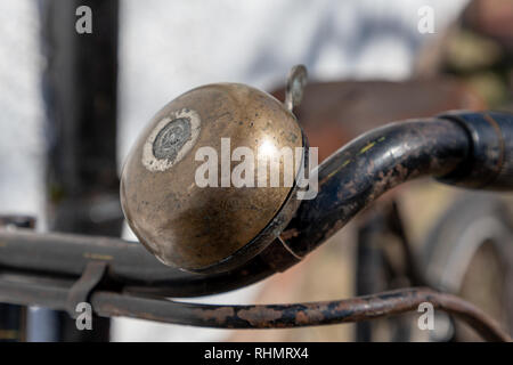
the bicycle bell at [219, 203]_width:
5 cm
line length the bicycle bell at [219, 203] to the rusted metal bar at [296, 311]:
5 cm
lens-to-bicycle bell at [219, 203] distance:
23 cm
